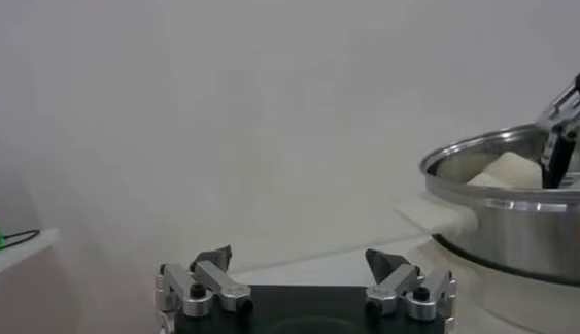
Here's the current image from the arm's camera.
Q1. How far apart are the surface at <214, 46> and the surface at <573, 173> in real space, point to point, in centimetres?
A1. 59.2 cm

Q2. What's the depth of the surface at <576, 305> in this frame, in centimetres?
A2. 25.4 cm

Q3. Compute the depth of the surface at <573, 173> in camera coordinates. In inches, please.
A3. 16.9 in

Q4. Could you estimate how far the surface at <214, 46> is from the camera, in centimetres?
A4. 63.5 cm

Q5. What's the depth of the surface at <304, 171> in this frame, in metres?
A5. 0.677 m

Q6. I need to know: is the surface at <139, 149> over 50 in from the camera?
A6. nope

